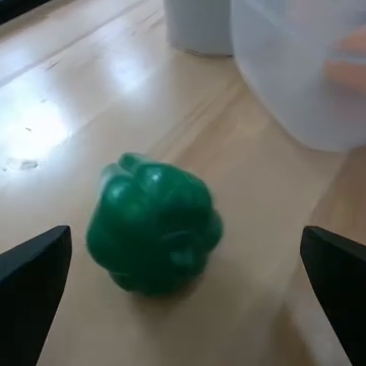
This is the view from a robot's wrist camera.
How far does the camera sit from the green toy pepper at pixel (154,229)? A rough figure will do.
Answer: 4in
Exceeds 4in in width: the green toy pepper at pixel (154,229)?
Answer: no
